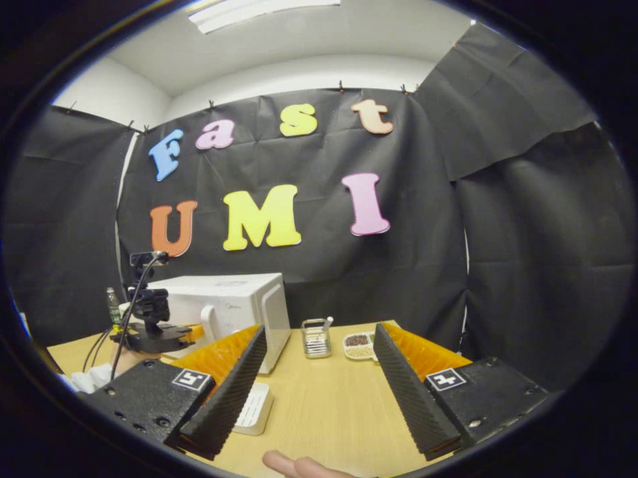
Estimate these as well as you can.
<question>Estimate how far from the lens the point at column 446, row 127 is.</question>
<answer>It's 28.9 in away.</answer>
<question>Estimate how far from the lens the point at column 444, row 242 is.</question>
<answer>It's 31.5 in away.</answer>
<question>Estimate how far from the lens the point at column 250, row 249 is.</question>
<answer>It's 35.4 in away.</answer>
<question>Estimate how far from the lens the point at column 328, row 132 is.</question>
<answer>It's 36.6 in away.</answer>
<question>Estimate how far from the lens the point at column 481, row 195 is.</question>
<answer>It's 25.3 in away.</answer>
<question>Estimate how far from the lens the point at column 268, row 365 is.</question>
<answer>It's 16.5 in away.</answer>
